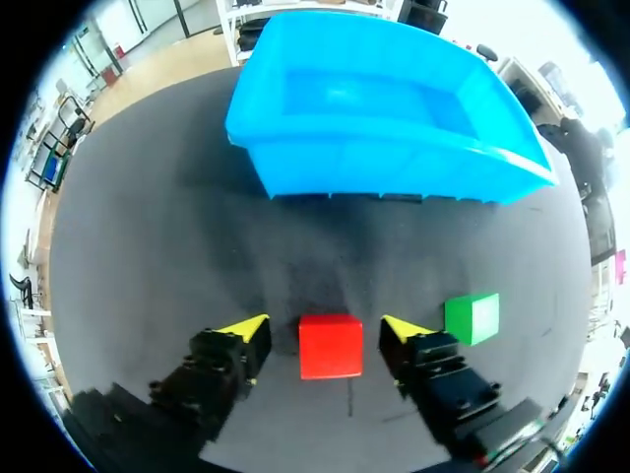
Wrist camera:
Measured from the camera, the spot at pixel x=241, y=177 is 5.2 inches away.
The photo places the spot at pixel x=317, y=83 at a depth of 5.8 inches.
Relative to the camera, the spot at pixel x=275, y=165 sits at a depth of 3.5 inches.
